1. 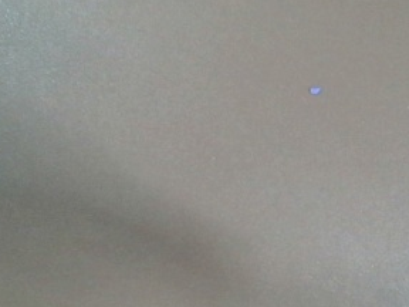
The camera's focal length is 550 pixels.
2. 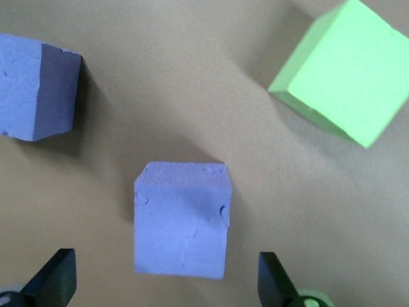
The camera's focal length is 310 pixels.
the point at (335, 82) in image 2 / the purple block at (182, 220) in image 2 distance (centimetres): 11.9
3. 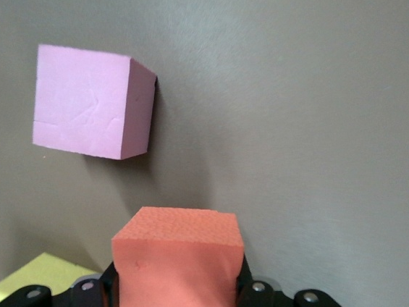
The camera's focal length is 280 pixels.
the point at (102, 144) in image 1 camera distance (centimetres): 25.1
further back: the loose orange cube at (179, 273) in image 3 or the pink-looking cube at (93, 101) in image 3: pink-looking cube
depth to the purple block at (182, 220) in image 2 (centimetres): 19.2
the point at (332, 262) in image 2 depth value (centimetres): 26.5
